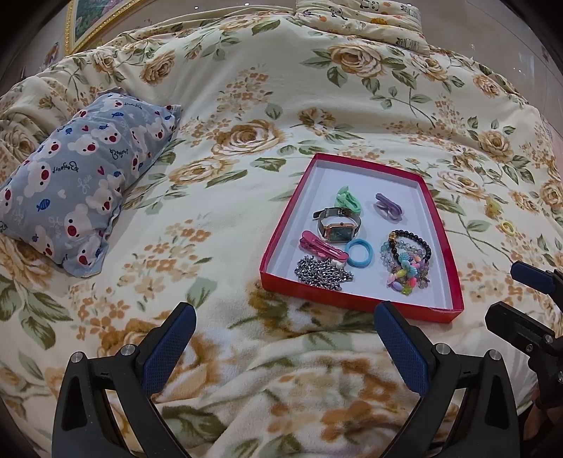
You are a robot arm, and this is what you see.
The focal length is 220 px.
### Pick the nearer of the surface at (358, 176) and the surface at (235, 305).
the surface at (235, 305)

### What's the camera's distance to the surface at (425, 381), in meters?
0.053 meters

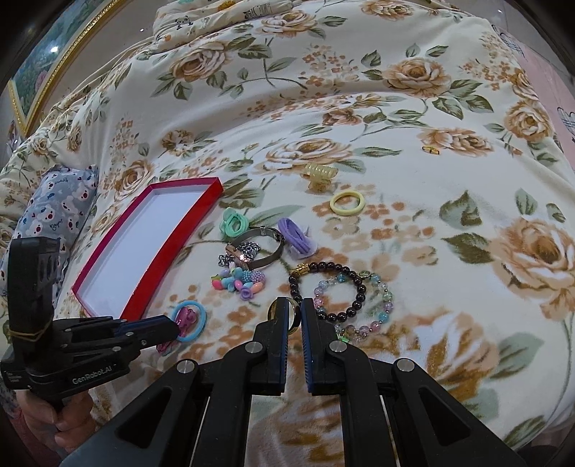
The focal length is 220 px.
### Pick the nearer of the surface at (445, 291) and the surface at (267, 425).
the surface at (267, 425)

### What's the camera's distance to the surface at (429, 116), in meters?
0.348 meters

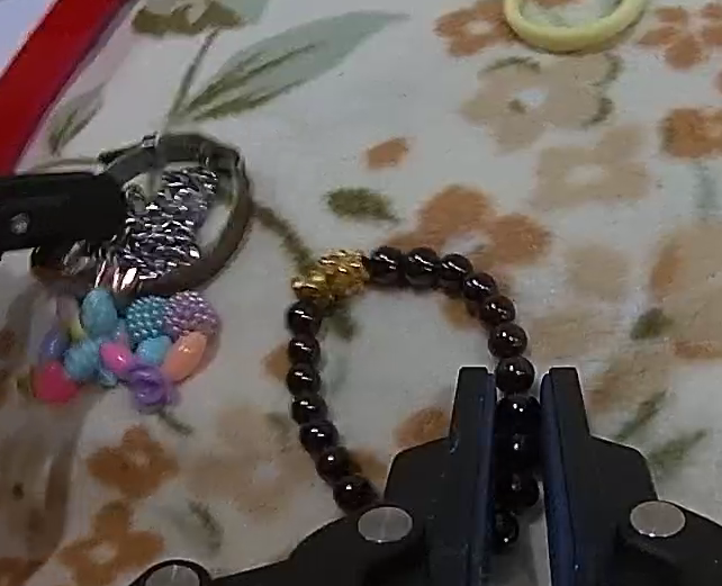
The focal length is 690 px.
### Pick the nearer of the surface at (399, 553) and the surface at (117, 439).
the surface at (399, 553)

### What's the camera's distance to the surface at (635, 570), in meters?
0.073 meters

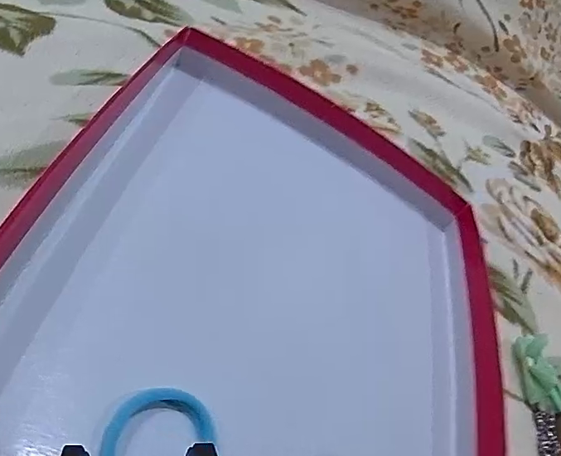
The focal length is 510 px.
### Pick the nearer of the surface at (258, 0) and the surface at (218, 80).
the surface at (218, 80)

### What's the camera's distance to the surface at (433, 308), in meters?
0.275 meters

